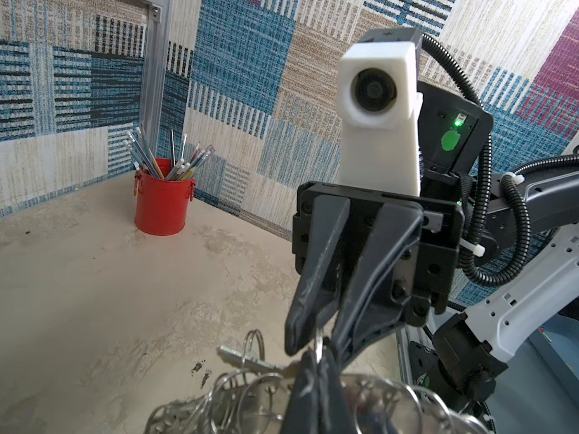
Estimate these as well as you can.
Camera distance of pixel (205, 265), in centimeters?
approximately 54.9 centimeters

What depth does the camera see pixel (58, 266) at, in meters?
approximately 0.456 meters

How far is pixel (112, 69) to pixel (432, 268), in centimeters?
approximately 71.3 centimeters

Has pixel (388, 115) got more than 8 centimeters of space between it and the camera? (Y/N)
Y

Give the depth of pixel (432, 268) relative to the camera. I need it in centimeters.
approximately 16.4 centimeters

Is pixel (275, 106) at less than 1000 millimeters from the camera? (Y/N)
Y

